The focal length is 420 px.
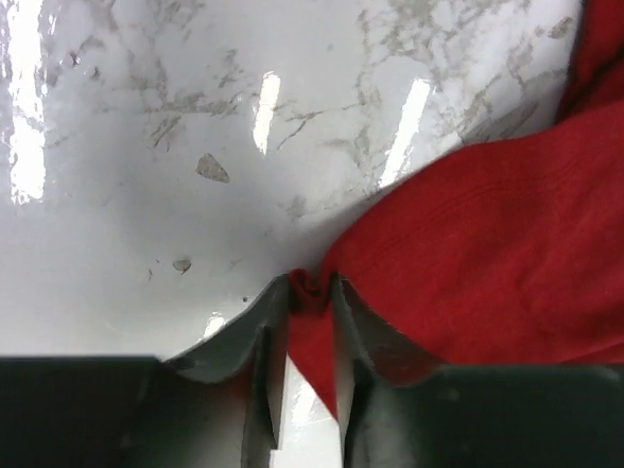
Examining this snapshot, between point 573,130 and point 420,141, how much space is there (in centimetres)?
5.2

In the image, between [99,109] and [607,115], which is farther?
[607,115]

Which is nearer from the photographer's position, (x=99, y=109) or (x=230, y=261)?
(x=99, y=109)

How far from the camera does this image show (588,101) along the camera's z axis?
14.7 centimetres

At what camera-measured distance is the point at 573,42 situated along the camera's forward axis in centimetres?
14.6

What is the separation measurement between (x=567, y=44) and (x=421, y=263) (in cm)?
9.4

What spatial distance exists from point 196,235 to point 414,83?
84 millimetres

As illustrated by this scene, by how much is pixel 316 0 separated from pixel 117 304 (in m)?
0.108

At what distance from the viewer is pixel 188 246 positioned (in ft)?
0.430

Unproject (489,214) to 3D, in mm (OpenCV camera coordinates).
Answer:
(67, -7, 156)

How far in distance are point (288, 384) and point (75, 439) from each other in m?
0.157

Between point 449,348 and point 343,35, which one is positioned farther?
point 449,348

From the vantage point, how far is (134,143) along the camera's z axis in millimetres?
110

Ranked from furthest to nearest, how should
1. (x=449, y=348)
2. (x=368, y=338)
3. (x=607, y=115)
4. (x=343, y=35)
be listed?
(x=449, y=348)
(x=607, y=115)
(x=343, y=35)
(x=368, y=338)

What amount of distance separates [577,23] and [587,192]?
0.195 feet

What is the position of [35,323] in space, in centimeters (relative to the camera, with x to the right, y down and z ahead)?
(-8.4, 2.7, 12.5)

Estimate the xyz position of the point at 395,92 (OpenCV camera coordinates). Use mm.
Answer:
(26, -45, 131)

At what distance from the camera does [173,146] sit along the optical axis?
114mm

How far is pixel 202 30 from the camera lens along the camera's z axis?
0.338ft

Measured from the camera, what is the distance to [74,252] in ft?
0.389

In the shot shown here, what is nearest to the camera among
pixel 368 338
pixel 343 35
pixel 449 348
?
pixel 368 338

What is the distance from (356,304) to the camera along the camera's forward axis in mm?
111

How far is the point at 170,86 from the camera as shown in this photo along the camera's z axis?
4.20 inches
